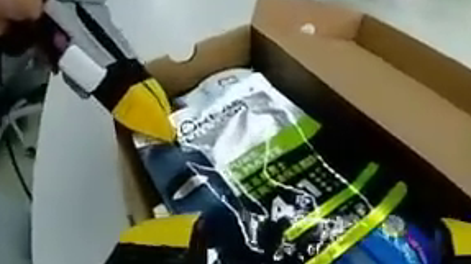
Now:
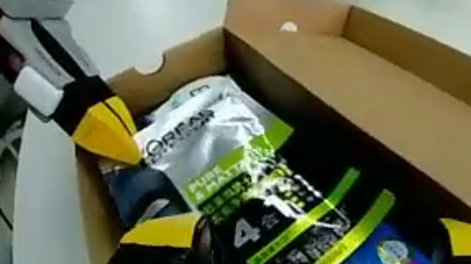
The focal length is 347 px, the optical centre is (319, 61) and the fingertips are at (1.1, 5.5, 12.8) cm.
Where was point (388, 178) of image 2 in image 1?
[398, 169]
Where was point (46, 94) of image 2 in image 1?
[90, 72]
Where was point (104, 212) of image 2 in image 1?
[137, 183]
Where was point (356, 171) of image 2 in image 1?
[376, 164]
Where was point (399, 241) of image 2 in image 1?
[398, 217]
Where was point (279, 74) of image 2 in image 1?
[304, 72]
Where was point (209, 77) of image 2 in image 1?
[235, 69]
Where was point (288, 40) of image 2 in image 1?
[307, 40]
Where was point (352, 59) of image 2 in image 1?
[362, 62]
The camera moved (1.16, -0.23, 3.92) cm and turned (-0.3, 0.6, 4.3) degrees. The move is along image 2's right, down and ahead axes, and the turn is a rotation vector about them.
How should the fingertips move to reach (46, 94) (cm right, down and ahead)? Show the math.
Match in image 1: (90, 72)
Lens distortion: too large to triangulate
Estimated depth ≈ 16.2 cm
Right of the camera ≈ -16.5 cm
Down from the camera ≈ 2.0 cm
Offset = (right, down, depth) − fingertips = (-16.5, 2.0, 16.2) − (1.1, 5.5, 12.8) = (-17.6, -3.5, 3.4) cm
If I closed now, would that point be between the fingertips? no
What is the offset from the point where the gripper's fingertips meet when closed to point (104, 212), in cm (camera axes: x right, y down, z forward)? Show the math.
Match in image 1: (137, 183)
Lens distortion: too large to triangulate
Estimated depth ≈ 17.0 cm
Right of the camera ≈ -13.3 cm
Down from the camera ≈ 9.4 cm
Offset = (right, down, depth) − fingertips = (-13.3, 9.4, 17.0) − (1.1, 5.5, 12.8) = (-14.4, 3.9, 4.2) cm
If I closed now, would that point be between the fingertips? no
